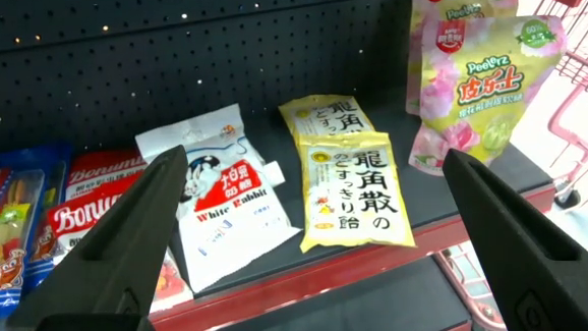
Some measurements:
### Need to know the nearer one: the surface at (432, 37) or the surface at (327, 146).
surface at (432, 37)

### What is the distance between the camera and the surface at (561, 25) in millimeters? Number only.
393

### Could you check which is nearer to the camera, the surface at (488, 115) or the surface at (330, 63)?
surface at (488, 115)

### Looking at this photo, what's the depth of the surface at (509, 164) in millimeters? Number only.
491

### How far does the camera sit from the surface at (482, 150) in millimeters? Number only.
449

